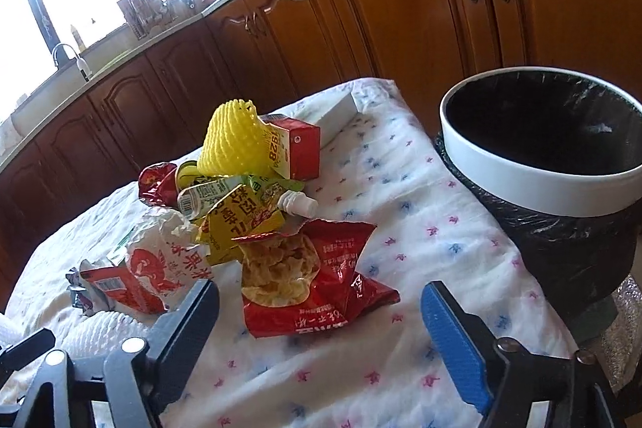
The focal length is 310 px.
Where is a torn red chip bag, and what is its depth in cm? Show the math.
Location: (302, 281)
Endpoints: (302, 225), (327, 329)
Size in pixels = √((327 − 302)² + (329 − 225)²) = 107 px
True size ≈ 5.5 cm
Depth = focal length × true size / size in pixels = 310 × 5.5 / 107 = 15.9 cm
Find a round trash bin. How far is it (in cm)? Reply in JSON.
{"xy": [557, 150], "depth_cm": 26.0}
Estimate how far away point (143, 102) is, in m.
1.278
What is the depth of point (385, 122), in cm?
30.3
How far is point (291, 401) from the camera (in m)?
0.130
